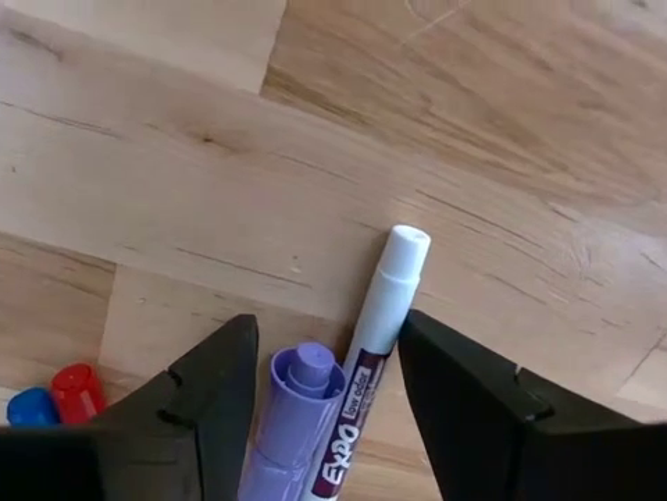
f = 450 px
Q: Can you see if the red marker at 77,388 is left of the fingertips? Return a boolean.
A: true
Q: Work out how much the end effector should move sideways and vertically to point at the purple marker at 305,370. (Unit: inches)
A: 0.3 inches to the left, 0.2 inches down
Q: In the gripper's own coordinates, how far up or down is the red marker at 77,388 from its approach axis (inches)?
A: 0.4 inches down
